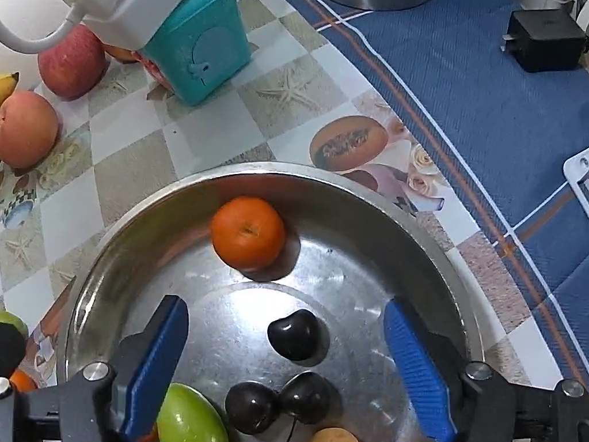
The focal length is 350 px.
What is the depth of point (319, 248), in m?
0.202
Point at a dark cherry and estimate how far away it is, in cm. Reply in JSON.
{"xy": [294, 332], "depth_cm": 16.8}
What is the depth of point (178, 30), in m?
0.198
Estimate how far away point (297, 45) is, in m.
0.273
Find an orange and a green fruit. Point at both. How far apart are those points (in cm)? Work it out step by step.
Orange: at (247, 232), depth ~ 18.1 cm
Green fruit: at (192, 431), depth ~ 14.5 cm
Gap across the image ~ 10.1 cm
Depth gap = 18.1 - 14.5 = 3.6 cm
Distance = sqrt(gap across the image**2 + depth gap**2) = sqrt(10.1**2 + 3.6**2) = 10.7 cm
